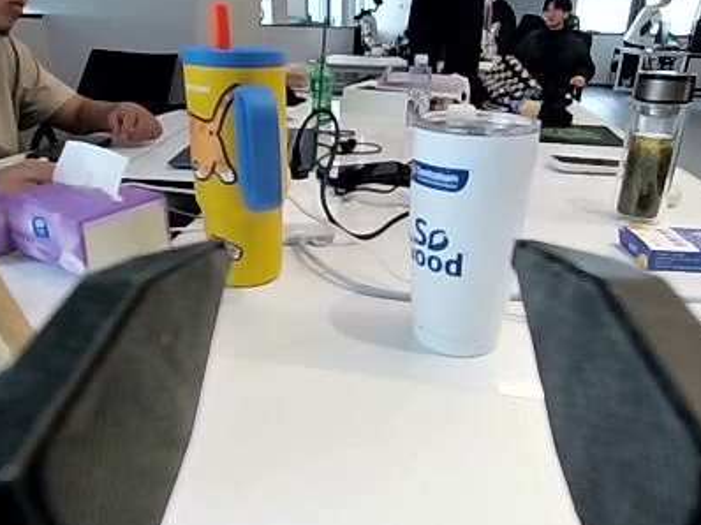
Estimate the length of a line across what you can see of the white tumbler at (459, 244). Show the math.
True span ~ 17.5 cm
Opposite edges: (444, 355), (479, 111)
Span in pixels = sqrt((479 - 444)**2 + (355 - 111)**2) = 246 px
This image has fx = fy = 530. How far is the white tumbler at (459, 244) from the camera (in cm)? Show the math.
Depth = focal length * true span / span in pixels = 530 * 17.5 / 246 = 37.7 cm
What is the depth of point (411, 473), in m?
0.288
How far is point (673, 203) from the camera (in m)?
0.761
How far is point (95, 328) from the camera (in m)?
0.064
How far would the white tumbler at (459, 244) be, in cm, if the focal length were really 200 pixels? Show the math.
Depth = focal length * true span / span in pixels = 200 * 17.5 / 246 = 14.2 cm
